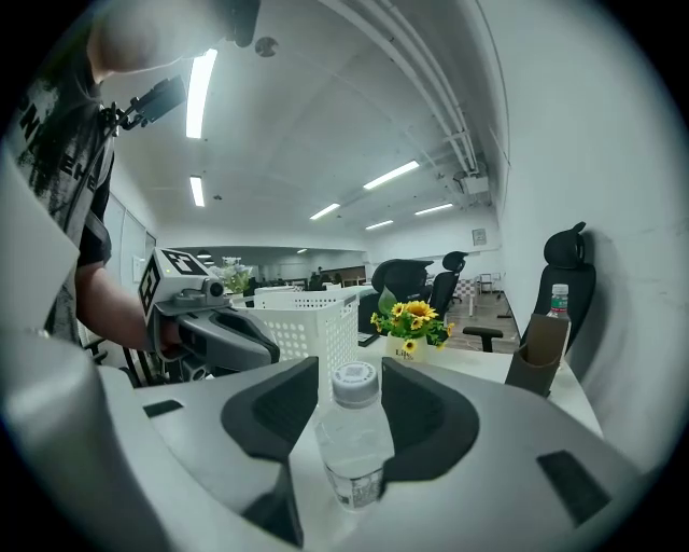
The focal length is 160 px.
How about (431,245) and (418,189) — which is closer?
(418,189)

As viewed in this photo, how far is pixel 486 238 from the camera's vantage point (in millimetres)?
4453

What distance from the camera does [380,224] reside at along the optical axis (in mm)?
6684

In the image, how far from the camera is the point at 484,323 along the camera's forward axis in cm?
242.2

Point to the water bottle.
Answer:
[352,437]

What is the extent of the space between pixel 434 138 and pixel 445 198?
109.07 inches

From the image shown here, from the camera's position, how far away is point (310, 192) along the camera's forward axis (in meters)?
4.704

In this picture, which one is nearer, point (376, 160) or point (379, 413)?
point (379, 413)

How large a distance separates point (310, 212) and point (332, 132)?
3.541 m

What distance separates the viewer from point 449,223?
16.913 feet

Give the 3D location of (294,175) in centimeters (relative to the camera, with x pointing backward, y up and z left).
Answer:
(-374.9, 265.8, 134.1)

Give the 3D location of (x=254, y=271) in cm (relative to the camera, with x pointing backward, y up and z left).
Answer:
(-520.5, 21.3, 314.8)

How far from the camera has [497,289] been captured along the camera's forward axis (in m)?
4.363

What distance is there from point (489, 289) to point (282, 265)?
24.114ft

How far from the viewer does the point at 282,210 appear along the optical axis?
17.222 feet

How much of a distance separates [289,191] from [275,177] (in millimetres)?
799

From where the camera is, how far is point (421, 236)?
5774mm

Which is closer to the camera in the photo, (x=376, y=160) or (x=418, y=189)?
(x=376, y=160)
